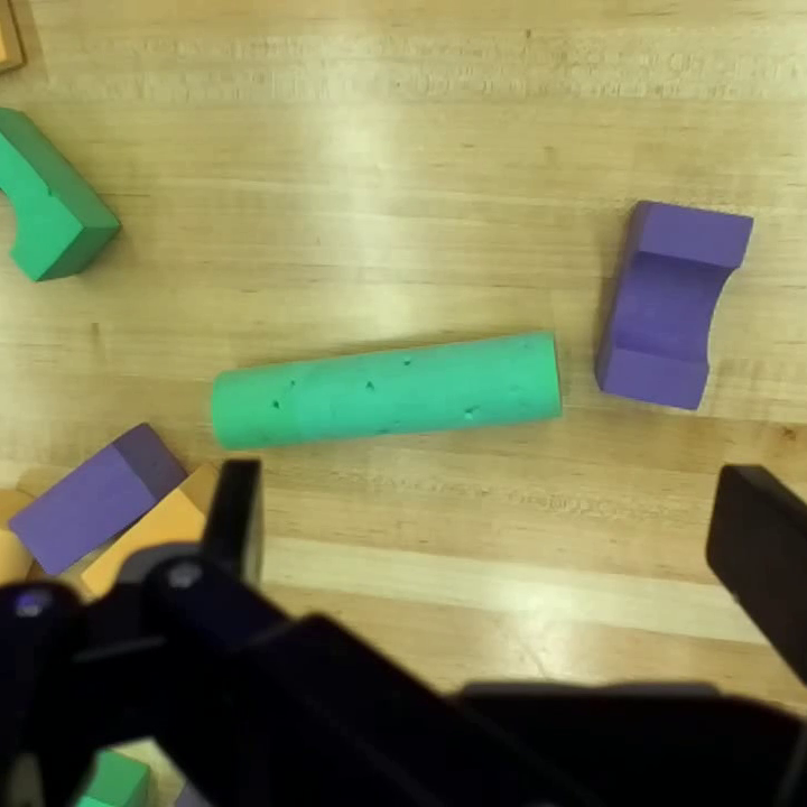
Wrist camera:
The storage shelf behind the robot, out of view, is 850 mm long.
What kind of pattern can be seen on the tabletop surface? Wood grain
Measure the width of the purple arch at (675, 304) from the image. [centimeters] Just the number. 4.1
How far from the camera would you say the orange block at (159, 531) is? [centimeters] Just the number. 39.2
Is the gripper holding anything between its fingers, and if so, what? No, nothing
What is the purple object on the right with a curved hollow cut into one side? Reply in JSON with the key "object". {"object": "arch block"}
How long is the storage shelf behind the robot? 850 mm
